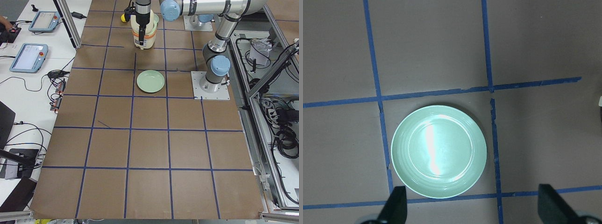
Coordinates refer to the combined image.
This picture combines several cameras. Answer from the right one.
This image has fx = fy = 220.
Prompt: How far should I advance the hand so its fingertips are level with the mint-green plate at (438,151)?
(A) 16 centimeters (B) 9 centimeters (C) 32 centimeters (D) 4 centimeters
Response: C

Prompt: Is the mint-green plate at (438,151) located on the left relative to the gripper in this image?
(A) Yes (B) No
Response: A

